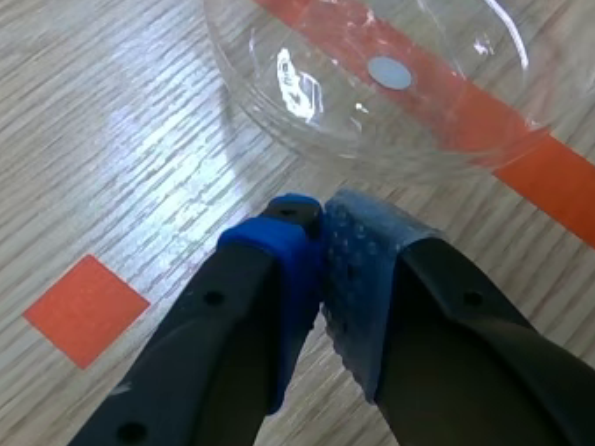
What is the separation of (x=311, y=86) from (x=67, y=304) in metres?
0.082

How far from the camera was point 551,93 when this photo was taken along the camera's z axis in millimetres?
182

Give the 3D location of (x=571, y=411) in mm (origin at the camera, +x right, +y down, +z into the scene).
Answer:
(27, 18, 69)

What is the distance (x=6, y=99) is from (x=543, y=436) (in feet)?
0.511

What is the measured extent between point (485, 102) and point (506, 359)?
11.6 cm

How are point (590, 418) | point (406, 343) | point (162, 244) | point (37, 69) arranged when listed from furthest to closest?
1. point (37, 69)
2. point (162, 244)
3. point (406, 343)
4. point (590, 418)

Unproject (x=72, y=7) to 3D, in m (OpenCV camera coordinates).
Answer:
(-0.064, -0.061, 0.191)

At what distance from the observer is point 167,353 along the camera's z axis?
0.256ft

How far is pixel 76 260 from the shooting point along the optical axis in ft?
0.513

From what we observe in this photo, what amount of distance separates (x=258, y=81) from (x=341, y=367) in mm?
78

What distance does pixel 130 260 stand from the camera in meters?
0.157

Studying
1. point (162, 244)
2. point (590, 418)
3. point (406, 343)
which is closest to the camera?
point (590, 418)

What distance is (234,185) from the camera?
0.167 meters

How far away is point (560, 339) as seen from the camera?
0.151 metres

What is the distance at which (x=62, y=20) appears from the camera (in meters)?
0.189

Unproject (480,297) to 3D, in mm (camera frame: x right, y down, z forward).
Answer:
(24, 10, 91)

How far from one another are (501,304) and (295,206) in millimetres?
43

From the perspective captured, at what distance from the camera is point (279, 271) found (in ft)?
0.339

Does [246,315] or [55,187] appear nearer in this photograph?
[246,315]

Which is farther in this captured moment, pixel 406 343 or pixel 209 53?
pixel 209 53

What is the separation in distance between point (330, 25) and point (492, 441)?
0.136 m

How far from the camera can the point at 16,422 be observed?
5.49 inches

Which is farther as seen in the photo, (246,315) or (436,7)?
(436,7)
